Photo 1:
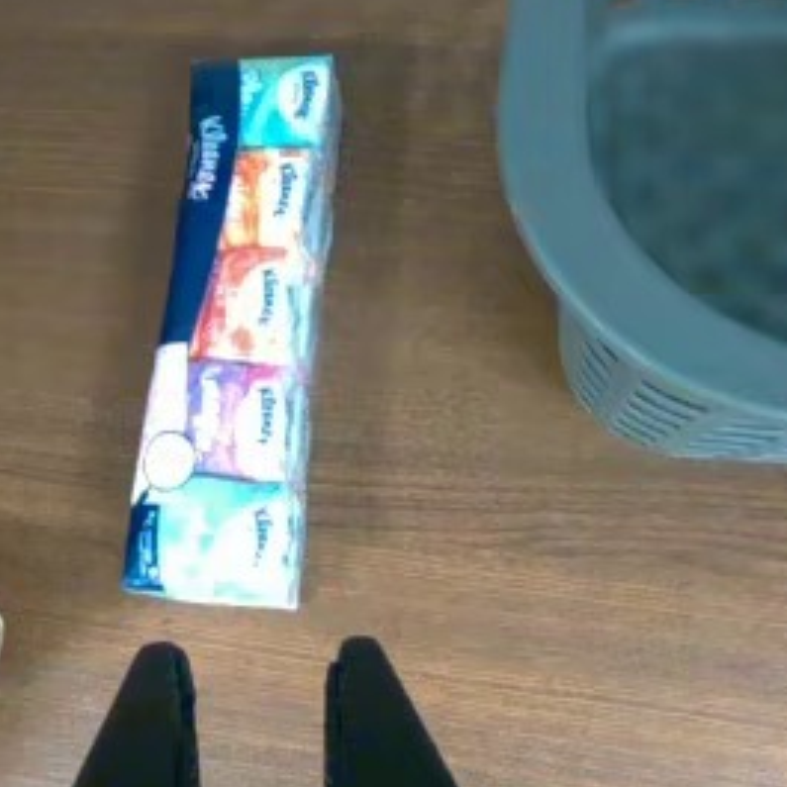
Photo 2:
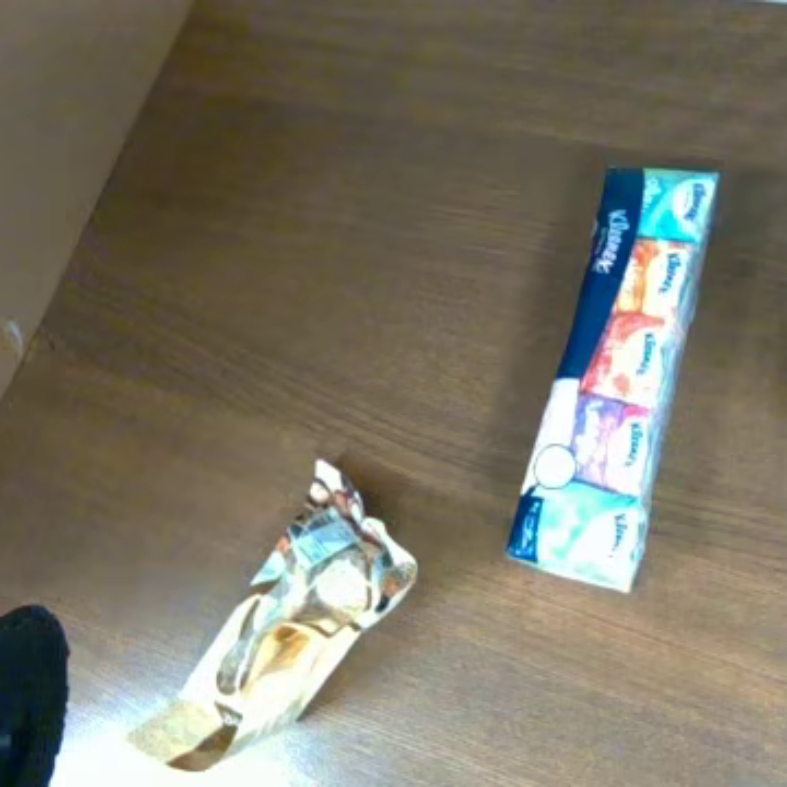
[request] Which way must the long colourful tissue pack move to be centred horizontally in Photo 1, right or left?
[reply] Right.
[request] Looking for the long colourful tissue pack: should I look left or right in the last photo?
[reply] Right.
